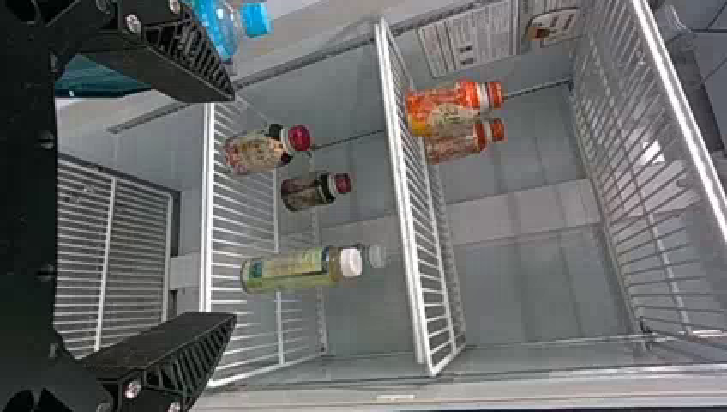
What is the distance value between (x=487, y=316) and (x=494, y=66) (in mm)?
458

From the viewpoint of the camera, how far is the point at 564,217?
2.236ft

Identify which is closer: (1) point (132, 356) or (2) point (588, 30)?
(1) point (132, 356)

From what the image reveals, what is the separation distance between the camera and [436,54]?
23.73 inches

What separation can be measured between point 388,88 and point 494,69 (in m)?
0.292

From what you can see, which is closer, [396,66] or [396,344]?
[396,66]

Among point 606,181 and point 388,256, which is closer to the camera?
point 606,181

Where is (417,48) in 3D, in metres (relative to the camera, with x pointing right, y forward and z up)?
(0.076, 0.586, 0.245)

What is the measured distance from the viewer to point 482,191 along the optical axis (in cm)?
75.6

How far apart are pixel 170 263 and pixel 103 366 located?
0.958 meters

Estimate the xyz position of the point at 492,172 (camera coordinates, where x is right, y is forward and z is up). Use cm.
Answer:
(25.1, 75.7, 6.5)

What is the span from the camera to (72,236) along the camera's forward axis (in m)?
0.777

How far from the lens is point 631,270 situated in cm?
61.4

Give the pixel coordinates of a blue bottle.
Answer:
[222,30]

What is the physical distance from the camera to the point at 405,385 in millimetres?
402

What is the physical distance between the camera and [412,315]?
39.0 cm

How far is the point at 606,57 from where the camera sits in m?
0.514

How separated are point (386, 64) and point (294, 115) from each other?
0.314 metres
